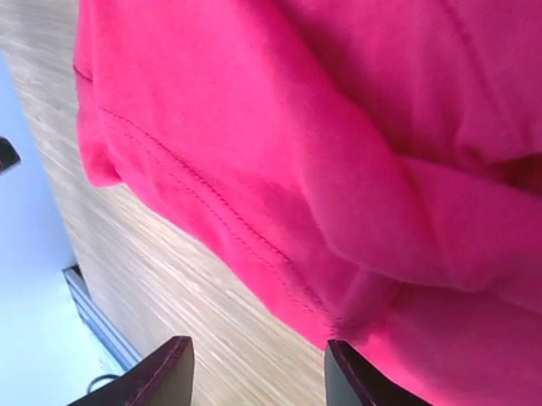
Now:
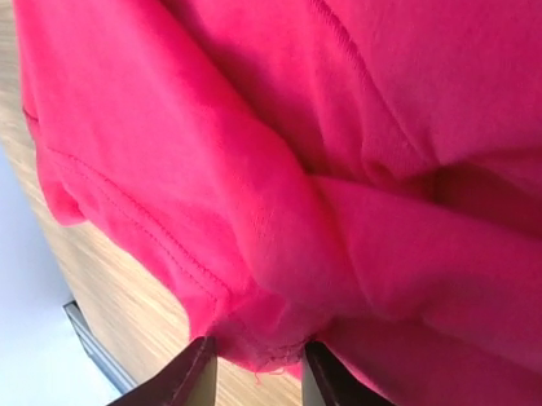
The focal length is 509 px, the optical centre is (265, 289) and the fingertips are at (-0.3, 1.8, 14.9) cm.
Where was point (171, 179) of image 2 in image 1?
[234, 148]
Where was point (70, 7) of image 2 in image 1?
out of view
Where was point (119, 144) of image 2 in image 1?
[179, 110]
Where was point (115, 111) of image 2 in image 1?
[181, 80]
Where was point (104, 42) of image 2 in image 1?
[180, 12]
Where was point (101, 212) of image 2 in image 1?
[148, 175]
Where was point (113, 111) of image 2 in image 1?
[177, 77]
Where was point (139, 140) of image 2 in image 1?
[204, 109]
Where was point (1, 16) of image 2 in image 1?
out of view
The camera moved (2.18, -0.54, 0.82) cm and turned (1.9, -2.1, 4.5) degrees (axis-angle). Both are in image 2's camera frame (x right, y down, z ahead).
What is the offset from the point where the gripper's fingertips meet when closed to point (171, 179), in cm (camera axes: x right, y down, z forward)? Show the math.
Same point in image 1: (234, 148)
Lens distortion: small
With the camera's turn undone = (234, 148) rotated by (-1.9, 2.1, -4.5) degrees = (243, 168)
Disparity in x = 243 - 171 = 72 px
Pixels from centre = 243 - 265 = -22 px
Depth = (focal length × move right - pixels from centre × move ahead) / disparity = (509 × 2.18 - (-22) × 0.82) / 72 = (1109.62 - (-18.04)) / 72 = 1127.66 / 72 = 15.7 cm
Right of the camera = (x - centre x) × depth / focal length = (171 - 265) × 15.7 / 509 = -2.9 cm
Down from the camera = (y - centre y) × depth / focal length = (179 - 289) × 15.7 / 509 = -3.4 cm
From the fingertips = (right, down, depth) - fingertips = (-2.9, -3.4, 15.7) - (-0.3, 1.8, 14.9) = (-2.6, -5.2, 0.8) cm
Between the fingers? no
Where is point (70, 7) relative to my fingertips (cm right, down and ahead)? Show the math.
Same point in image 1: out of view, so can't triangulate
Depth ≈ 15.6 cm
Right of the camera ≈ -6.1 cm
Down from the camera ≈ -8.8 cm
From the fingertips = (right, down, depth) - fingertips = (-6.1, -8.8, 15.6) - (-0.3, 1.8, 14.9) = (-5.8, -10.6, 0.7) cm
Between the fingers? no
